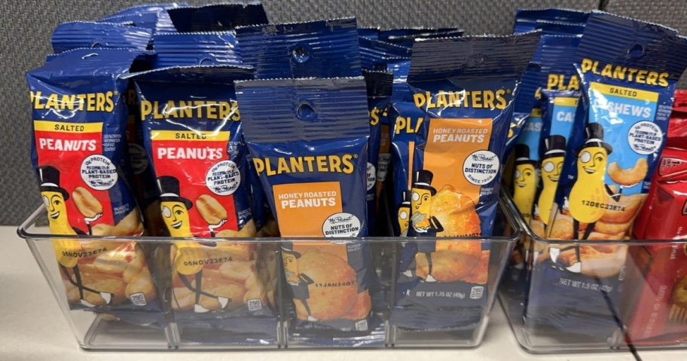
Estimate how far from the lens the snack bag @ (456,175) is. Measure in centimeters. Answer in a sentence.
The camera is 35.4 centimetres from the snack bag @ (456,175).
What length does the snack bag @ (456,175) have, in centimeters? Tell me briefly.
About 16.2 centimetres.
